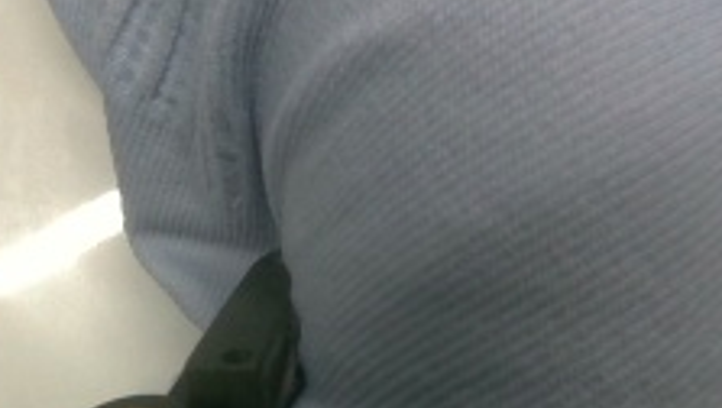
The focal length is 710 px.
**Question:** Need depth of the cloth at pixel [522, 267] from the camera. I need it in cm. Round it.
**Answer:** I'd say 6 cm.

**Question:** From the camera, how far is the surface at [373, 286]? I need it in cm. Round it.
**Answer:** About 7 cm.

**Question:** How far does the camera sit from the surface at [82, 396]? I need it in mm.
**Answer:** It's roughly 111 mm from the lens.

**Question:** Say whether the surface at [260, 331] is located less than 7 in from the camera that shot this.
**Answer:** yes

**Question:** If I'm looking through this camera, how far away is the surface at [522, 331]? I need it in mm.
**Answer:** 62 mm or so.

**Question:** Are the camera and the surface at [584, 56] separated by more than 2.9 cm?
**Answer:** yes

